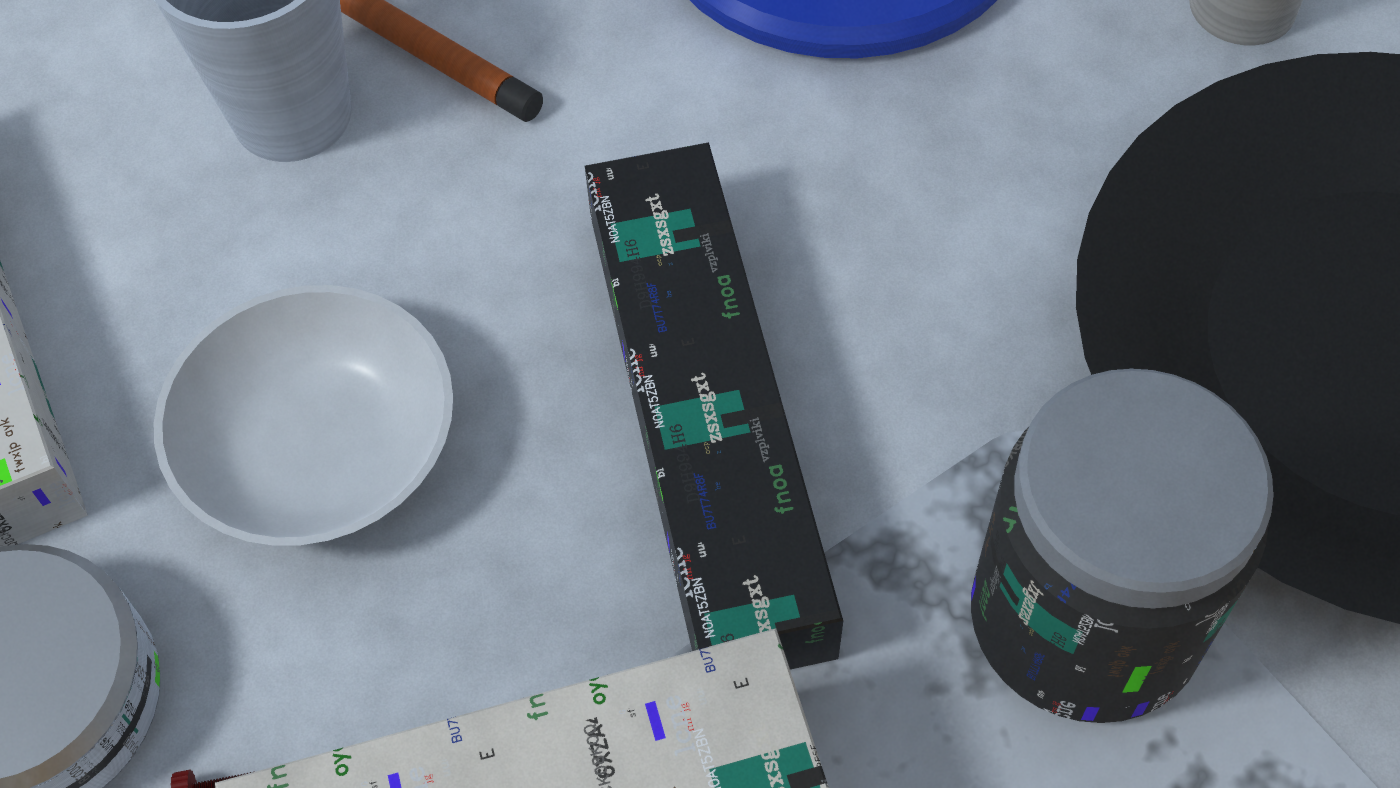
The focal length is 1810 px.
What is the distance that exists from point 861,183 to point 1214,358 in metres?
0.15

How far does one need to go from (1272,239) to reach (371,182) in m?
0.34

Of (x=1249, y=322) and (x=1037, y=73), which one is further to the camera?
(x=1037, y=73)

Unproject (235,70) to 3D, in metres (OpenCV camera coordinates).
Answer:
(-0.166, -0.116, 0.647)

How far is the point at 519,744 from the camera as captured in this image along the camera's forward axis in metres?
0.52

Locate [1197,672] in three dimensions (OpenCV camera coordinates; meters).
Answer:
(0.163, 0.091, 0.593)

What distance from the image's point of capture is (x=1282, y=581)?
0.58 metres

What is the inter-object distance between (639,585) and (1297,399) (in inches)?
9.51

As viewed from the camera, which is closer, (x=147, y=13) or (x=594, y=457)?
(x=594, y=457)

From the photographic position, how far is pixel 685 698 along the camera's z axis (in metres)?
0.53

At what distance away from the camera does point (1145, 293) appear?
0.65 meters

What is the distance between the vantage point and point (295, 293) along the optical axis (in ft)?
2.11

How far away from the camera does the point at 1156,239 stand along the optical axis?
0.66m

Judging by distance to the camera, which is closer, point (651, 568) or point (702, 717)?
point (702, 717)

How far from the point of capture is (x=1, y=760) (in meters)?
0.55

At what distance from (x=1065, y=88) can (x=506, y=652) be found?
316 millimetres

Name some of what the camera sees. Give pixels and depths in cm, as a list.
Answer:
- box [710, 408]: 60.6 cm

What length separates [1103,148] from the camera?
701 millimetres
